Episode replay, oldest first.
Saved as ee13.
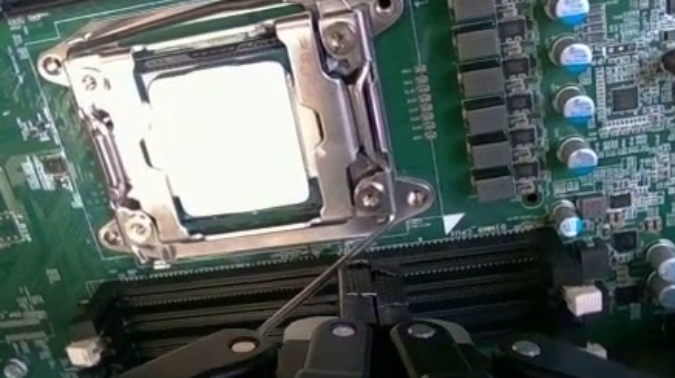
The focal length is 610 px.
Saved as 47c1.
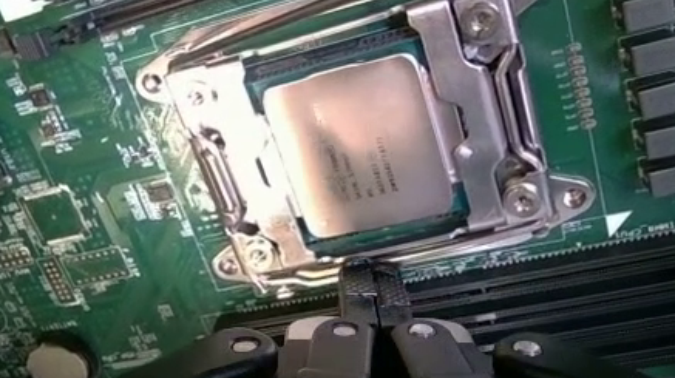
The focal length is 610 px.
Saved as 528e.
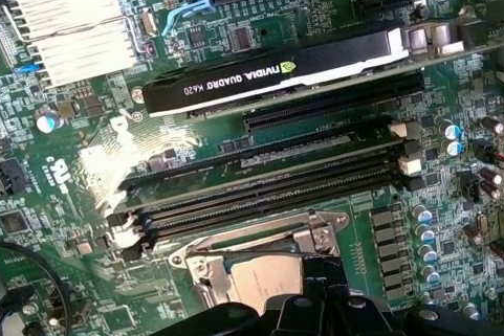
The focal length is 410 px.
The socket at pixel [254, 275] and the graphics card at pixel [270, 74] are 0.135 m apart.
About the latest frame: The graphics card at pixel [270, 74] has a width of 0.013 m.
